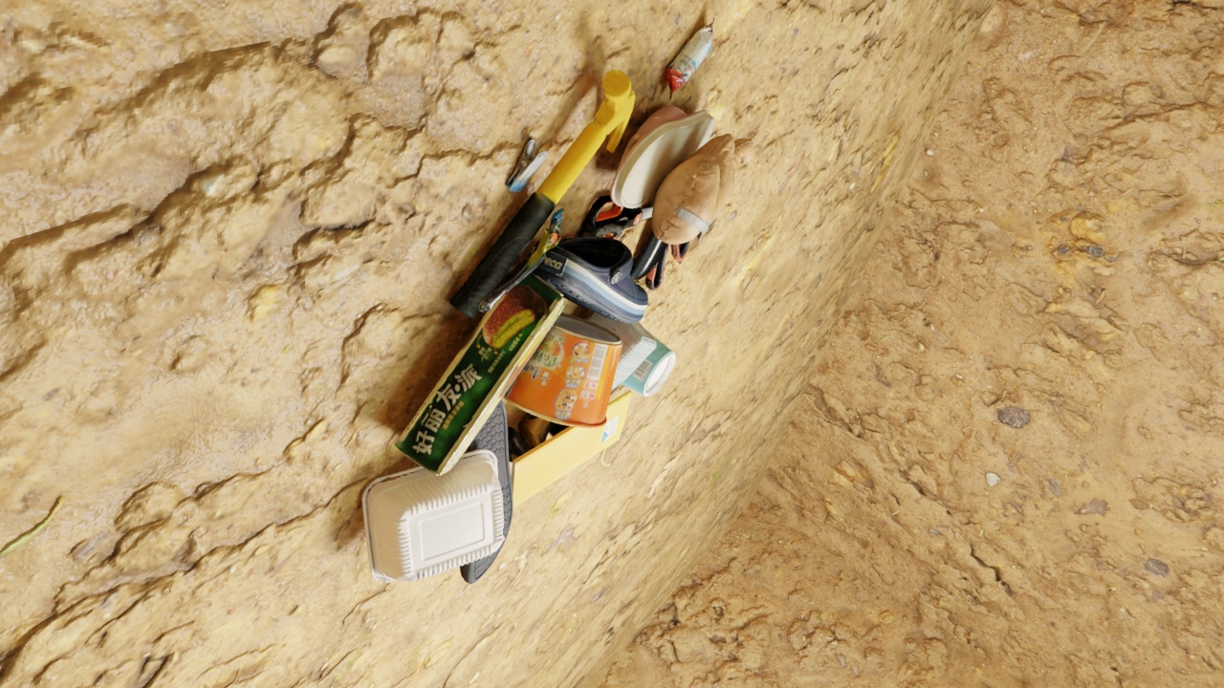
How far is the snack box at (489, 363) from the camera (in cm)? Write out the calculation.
Edge pixels: (545, 283), (418, 464)
Actual size ≈ 25.0 cm
Apparent size = √((545 − 418)² + (464 − 283)²) = 221 px
Focal length ≈ 880 px
Distance from the camera = focal length × actual size ÷ apparent size = 880 × 25.0 ÷ 221 = 99.5 cm
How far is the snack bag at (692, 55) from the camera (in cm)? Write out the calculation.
Edge pixels: (712, 28), (668, 85)
Actual size ≈ 8.9 cm
Apparent size = √((712 − 668)² + (85 − 28)²) = 72 px
Distance from the camera = focal length × actual size ÷ apparent size = 880 × 8.9 ÷ 72 = 108.8 cm
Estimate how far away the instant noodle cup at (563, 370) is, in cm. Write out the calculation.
Edge pixels: (591, 322), (549, 422)
Actual size ≈ 13.8 cm
Apparent size = √((591 − 549)² + (422 − 322)²) = 108 px
Distance from the camera = focal length × actual size ÷ apparent size = 880 × 13.8 ÷ 108 = 112.4 cm
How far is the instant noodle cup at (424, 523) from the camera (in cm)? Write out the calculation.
Edge pixels: (367, 537), (502, 499)
Actual size ≈ 16.7 cm
Apparent size = √((502 − 367)² + (537 − 499)²) = 140 px
Distance from the camera = focal length × actual size ÷ apparent size = 880 × 16.7 ÷ 140 = 105.0 cm
